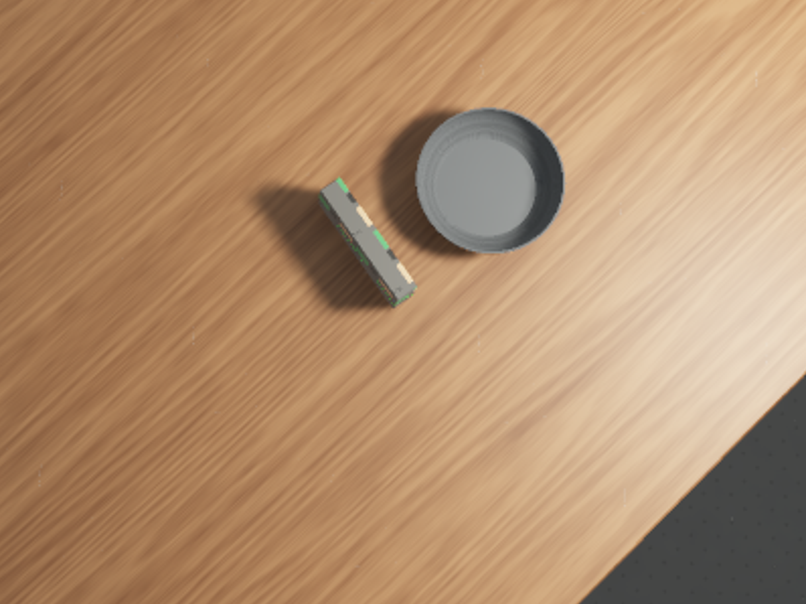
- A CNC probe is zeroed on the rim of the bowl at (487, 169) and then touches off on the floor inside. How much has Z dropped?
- Around 2.8 cm.
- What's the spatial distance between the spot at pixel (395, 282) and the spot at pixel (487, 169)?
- Around 13.3 cm.
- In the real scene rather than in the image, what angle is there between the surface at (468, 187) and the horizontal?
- Around 0 deg.
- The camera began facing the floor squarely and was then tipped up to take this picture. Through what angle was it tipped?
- Around 8 deg.
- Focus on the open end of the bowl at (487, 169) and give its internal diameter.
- Around 11.0 cm.
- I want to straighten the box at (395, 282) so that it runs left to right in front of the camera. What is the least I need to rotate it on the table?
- Around 55 deg.
